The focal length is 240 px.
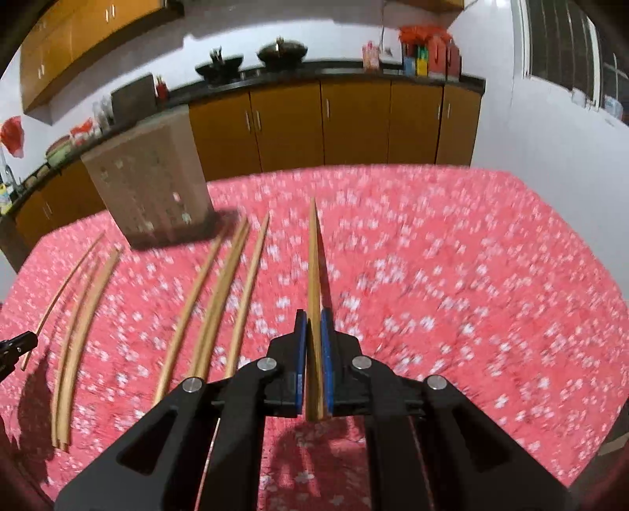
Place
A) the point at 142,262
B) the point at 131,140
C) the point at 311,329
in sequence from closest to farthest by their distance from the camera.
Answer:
the point at 311,329 < the point at 131,140 < the point at 142,262

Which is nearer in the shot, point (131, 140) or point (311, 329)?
point (311, 329)

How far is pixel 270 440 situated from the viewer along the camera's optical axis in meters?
0.117

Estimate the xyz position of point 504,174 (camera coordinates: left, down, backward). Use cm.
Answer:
(-41.7, -17.8, -39.0)

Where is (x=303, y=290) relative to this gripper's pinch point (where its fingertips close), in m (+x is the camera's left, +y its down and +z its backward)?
(0.010, -0.007, -0.074)

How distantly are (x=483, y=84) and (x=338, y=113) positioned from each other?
1.139 meters

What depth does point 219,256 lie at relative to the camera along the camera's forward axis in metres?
0.241

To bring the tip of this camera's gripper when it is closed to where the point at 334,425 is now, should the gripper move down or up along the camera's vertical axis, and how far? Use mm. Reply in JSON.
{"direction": "down", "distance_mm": 69}

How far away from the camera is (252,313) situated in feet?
0.620

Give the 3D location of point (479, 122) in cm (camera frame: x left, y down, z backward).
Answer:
(-121.8, -98.1, -127.8)

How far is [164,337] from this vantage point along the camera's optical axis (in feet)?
0.560

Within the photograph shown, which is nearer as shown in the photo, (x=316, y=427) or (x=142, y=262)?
(x=316, y=427)

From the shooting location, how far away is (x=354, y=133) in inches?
51.22

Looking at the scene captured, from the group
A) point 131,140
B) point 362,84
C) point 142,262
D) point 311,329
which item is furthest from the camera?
point 362,84

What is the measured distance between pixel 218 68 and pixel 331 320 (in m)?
1.552

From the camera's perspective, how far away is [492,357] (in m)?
0.139

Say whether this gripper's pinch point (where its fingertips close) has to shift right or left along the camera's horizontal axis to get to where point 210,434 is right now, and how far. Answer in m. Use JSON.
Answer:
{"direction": "left", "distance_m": 0.034}

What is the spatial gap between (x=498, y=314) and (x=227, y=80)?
1632 mm

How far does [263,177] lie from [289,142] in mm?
1057

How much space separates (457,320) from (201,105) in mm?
1415

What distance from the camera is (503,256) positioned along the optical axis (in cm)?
21.7

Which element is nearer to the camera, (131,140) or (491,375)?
(491,375)

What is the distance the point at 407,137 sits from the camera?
1350 millimetres

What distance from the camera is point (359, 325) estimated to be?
176mm

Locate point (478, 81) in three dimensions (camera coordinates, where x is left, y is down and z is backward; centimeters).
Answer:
(-117.9, -125.4, -109.2)

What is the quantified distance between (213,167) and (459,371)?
1.484 m

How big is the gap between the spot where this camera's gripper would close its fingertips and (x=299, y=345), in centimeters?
3.8
